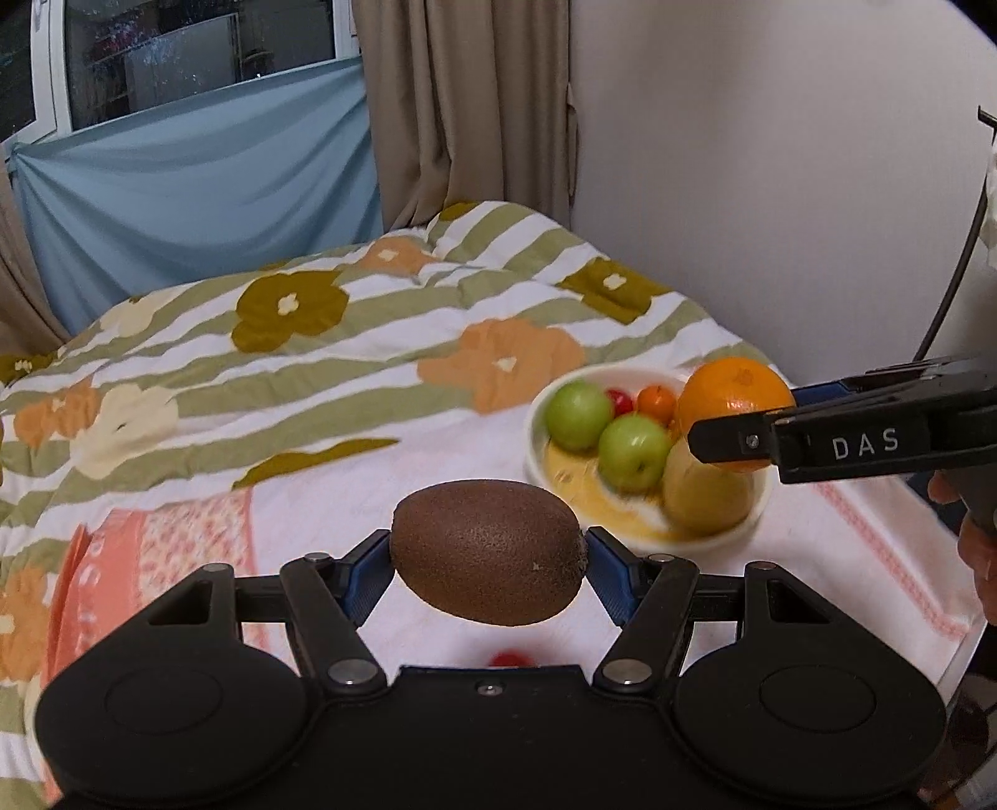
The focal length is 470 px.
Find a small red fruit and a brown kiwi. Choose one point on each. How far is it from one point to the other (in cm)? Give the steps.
Small red fruit: at (619, 400), depth ≈ 37.6 cm
Brown kiwi: at (490, 552), depth ≈ 12.8 cm
Offset in the image plane ≈ 12.3 cm
Depth offset = 37.6 - 12.8 = 24.8 cm
Distance = √(offset in the image plane² + depth offset²) = √(12.3² + 24.8²) = 27.7 cm
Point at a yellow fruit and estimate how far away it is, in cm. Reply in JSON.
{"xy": [708, 493], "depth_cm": 26.8}
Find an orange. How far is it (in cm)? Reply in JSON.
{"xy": [736, 390], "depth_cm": 17.7}
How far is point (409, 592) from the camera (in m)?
0.283
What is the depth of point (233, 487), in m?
0.586
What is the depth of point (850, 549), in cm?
28.7
